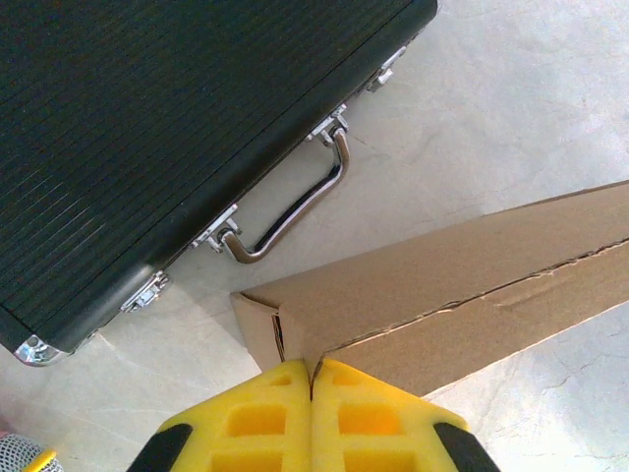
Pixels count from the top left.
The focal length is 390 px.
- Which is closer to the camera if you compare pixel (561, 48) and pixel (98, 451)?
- pixel (98, 451)
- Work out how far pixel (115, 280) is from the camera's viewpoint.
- 6.6 inches
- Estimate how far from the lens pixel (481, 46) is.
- 12.5 inches
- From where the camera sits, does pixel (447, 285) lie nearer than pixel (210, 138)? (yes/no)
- yes
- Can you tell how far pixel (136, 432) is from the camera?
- 8.8 inches
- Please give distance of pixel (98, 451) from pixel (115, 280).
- 4.7 inches
